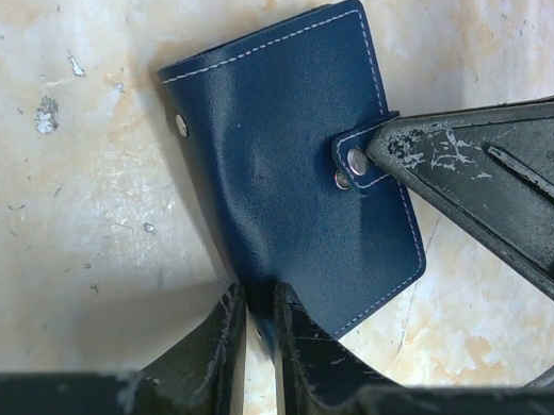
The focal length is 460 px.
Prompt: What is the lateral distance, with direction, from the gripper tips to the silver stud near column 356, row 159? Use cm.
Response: Something like 3.2 centimeters to the right.

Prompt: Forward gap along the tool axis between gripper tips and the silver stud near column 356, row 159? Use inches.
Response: 1.4 inches along the approach axis.

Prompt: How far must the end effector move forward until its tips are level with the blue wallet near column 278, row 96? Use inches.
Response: 1.5 inches from the fingertips.

